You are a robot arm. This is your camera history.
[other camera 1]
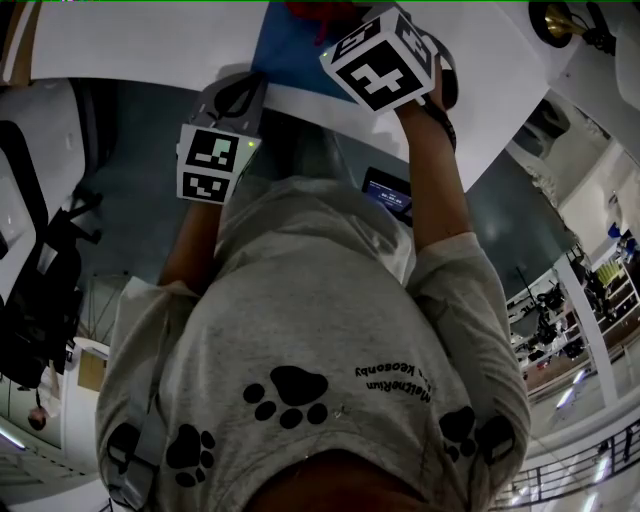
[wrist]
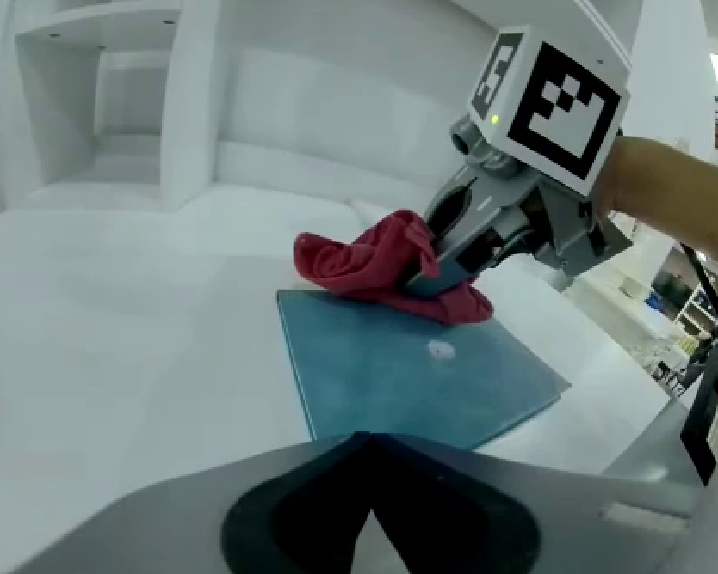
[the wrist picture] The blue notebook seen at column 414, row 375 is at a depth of 149 millimeters.
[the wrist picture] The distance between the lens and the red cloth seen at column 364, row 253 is 185 millimeters.
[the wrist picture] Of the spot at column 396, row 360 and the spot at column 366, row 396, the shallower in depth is the spot at column 366, row 396.
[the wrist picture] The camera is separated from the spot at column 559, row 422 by 146 millimeters.
